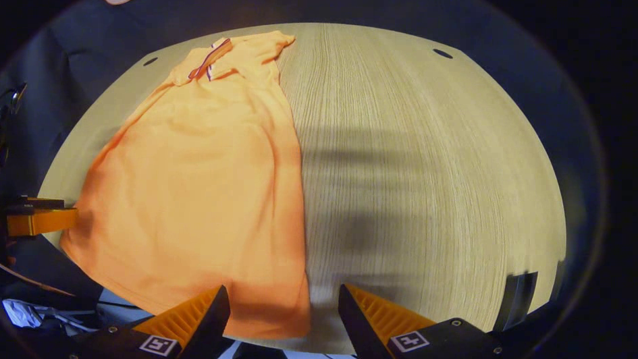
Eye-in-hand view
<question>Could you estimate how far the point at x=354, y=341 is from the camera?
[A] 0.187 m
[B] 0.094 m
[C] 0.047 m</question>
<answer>B</answer>
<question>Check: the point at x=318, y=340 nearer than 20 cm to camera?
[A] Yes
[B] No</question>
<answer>A</answer>
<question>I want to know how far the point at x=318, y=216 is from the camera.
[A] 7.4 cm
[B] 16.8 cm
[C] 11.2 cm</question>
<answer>B</answer>
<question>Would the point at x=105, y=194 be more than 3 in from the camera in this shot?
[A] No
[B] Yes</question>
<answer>B</answer>
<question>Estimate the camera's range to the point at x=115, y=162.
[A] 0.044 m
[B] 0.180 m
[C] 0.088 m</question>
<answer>B</answer>
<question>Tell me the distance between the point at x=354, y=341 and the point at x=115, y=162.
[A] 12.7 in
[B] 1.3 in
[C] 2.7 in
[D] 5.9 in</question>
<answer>A</answer>
